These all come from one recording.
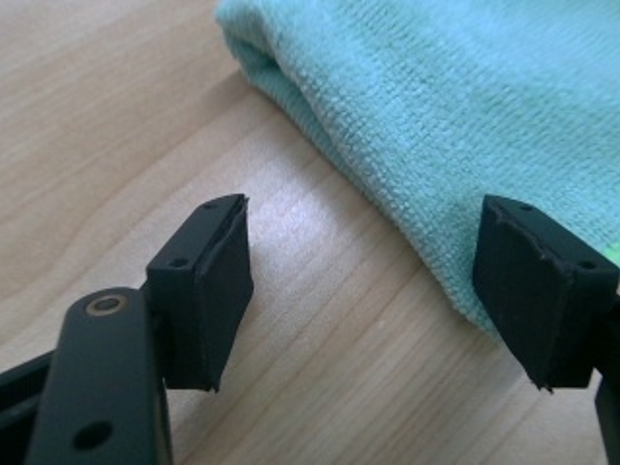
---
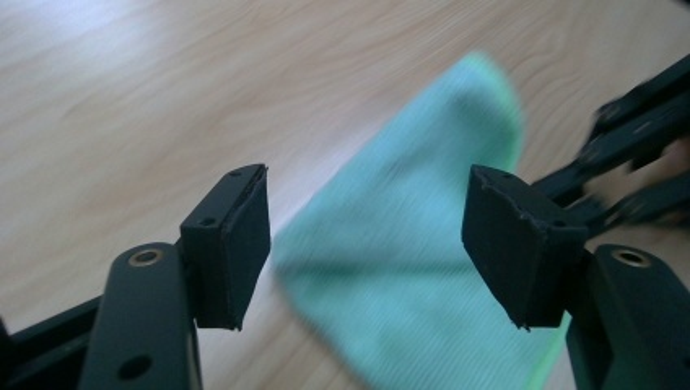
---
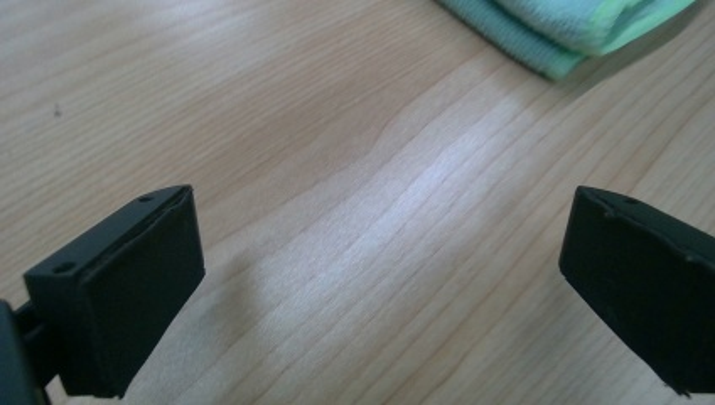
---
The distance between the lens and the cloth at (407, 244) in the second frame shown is 18.2cm.
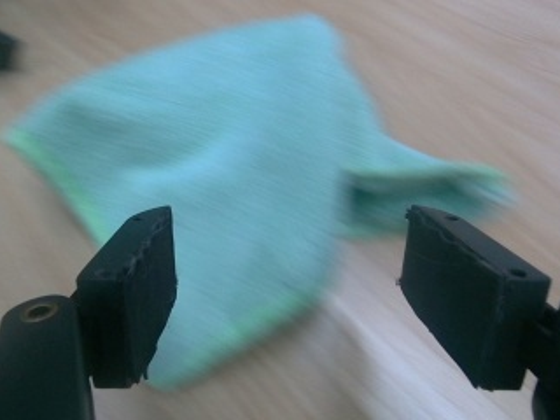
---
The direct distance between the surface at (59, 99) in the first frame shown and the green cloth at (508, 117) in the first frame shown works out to 12.9cm.
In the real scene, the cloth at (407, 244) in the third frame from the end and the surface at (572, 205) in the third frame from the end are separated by 8.4cm, point to point.
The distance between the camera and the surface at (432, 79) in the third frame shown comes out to 14.3cm.
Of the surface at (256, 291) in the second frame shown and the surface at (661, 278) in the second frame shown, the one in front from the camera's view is the surface at (661, 278) in the second frame shown.
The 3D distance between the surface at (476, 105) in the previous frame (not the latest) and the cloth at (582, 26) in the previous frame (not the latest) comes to 4.2cm.
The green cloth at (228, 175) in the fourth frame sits 17.0cm from the camera.
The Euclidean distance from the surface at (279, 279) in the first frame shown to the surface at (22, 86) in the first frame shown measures 9.8cm.
